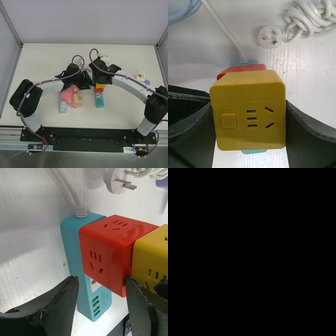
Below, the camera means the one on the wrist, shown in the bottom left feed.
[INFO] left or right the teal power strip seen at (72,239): left
